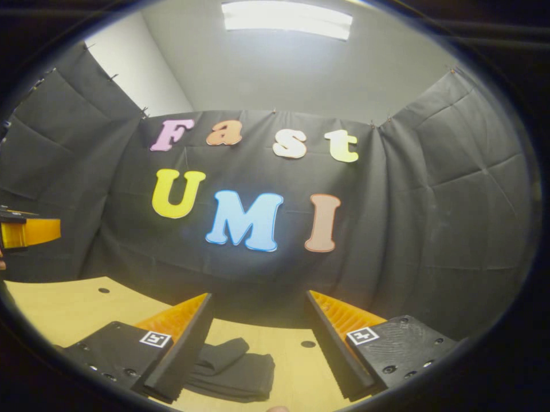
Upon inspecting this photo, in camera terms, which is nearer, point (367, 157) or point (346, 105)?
point (367, 157)

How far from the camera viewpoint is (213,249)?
2.507 feet

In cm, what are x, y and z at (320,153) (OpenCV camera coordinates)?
(27.4, -35.5, 101.0)

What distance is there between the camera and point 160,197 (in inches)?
33.94

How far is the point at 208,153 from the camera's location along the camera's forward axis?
1.005m

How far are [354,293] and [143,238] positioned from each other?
3.724 feet

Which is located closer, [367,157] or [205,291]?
[205,291]

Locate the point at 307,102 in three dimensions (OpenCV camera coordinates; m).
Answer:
(0.450, -1.490, 1.919)

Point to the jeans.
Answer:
(235,371)

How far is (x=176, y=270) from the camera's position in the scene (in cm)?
71.9

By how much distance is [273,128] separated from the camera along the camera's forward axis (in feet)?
3.555

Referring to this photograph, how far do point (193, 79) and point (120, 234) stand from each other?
7.017 feet

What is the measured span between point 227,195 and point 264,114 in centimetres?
76.6

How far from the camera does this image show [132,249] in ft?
2.422

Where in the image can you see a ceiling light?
[286,16]

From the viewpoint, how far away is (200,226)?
81.2 cm

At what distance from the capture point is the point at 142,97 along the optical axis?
1144 mm

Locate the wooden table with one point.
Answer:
[63, 303]

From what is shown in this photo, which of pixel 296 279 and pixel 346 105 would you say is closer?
pixel 296 279

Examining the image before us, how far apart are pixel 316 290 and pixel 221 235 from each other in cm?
52.8
